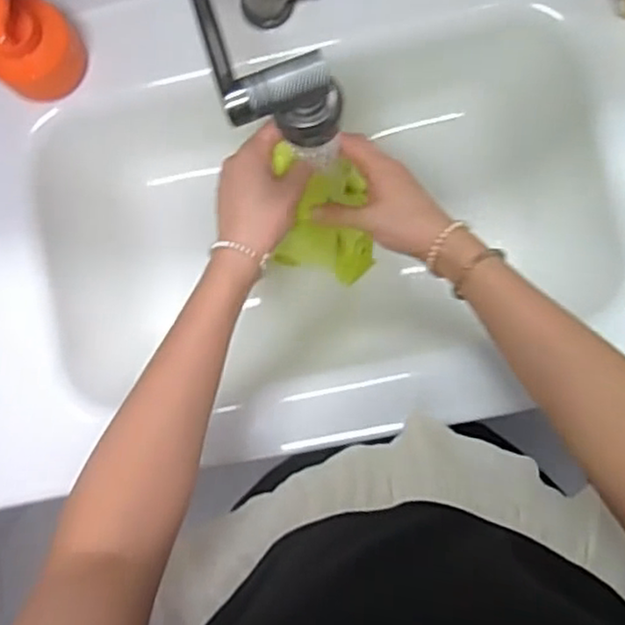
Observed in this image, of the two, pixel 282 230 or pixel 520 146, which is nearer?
pixel 282 230

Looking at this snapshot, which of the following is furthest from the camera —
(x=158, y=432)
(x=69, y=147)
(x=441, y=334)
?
(x=441, y=334)

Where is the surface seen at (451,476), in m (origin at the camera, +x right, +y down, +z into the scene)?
(0.094, 0.111, 0.482)

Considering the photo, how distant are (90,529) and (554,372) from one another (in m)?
0.293

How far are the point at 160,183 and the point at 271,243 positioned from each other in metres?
0.268

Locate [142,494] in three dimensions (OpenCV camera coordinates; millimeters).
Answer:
(-104, 109, 410)

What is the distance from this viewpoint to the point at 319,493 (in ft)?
1.567

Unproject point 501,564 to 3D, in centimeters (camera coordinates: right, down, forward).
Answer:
(10.8, 14.4, 41.1)

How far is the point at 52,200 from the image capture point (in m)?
0.643

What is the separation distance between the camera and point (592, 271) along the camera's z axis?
0.681m

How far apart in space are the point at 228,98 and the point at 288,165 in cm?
12.5

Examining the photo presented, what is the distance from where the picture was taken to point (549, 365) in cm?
43.5

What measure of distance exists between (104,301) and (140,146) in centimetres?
16.7

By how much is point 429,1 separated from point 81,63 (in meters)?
0.372

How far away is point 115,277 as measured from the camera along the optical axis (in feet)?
2.256

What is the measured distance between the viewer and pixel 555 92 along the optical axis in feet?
2.186

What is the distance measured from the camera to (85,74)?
0.634 meters

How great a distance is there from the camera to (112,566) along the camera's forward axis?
374mm

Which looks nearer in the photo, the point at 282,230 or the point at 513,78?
the point at 282,230

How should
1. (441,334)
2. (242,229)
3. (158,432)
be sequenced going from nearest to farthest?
(158,432) → (242,229) → (441,334)

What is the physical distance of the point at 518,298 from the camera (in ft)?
1.487

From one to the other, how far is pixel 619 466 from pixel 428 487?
0.399 feet
